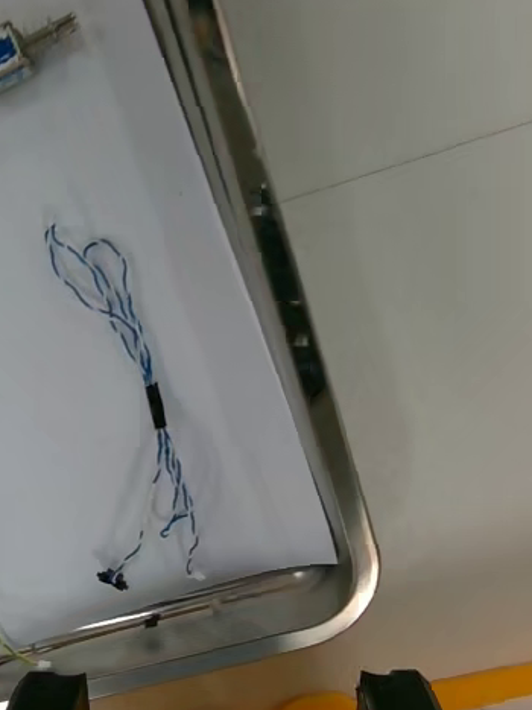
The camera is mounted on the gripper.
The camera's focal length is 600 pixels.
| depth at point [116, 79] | 23.6 centimetres |
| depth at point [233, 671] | 29.6 centimetres |
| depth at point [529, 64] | 24.3 centimetres |
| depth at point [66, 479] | 26.8 centimetres |
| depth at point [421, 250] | 25.5 centimetres |
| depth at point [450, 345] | 26.4 centimetres |
